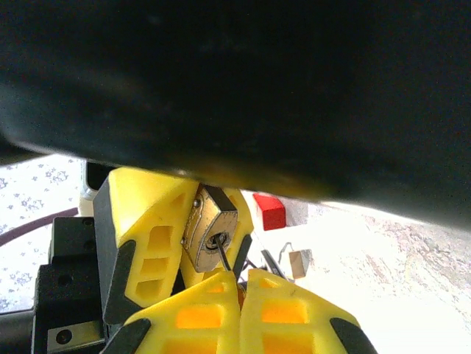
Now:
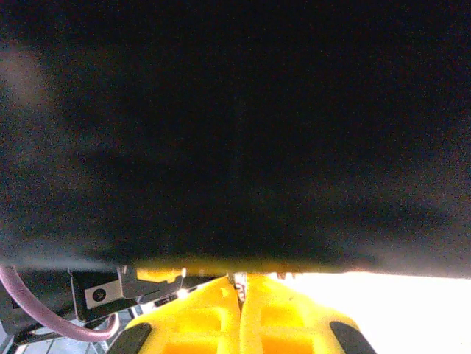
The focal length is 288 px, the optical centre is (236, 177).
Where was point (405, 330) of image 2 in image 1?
out of view
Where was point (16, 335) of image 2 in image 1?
out of view
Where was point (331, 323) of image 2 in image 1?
on the gripper
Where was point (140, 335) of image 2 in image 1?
on the gripper
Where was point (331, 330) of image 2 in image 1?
on the gripper
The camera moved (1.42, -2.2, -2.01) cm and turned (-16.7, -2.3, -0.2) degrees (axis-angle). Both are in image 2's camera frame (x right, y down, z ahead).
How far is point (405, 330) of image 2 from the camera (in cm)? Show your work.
Same point in image 1: out of view, so can't triangulate
Depth ≈ 15.5 cm
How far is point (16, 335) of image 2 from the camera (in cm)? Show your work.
Same point in image 1: out of view, so can't triangulate
Depth ≈ 17.6 cm
